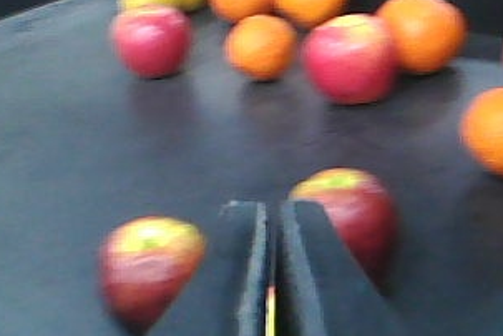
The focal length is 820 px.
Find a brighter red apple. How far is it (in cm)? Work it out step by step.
Position in the image: (349, 54)
Endpoints: (339, 16), (361, 103)
Span in pixels = sqrt((361 - 339)^2 + (103 - 16)^2) = 90 px
Real span: about 9.4 cm
Depth = focal length * real span / span in pixels = 820 * 9.4 / 90 = 85.6 cm
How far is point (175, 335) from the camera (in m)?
0.08
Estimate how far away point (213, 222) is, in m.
0.68
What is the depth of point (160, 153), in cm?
83.1
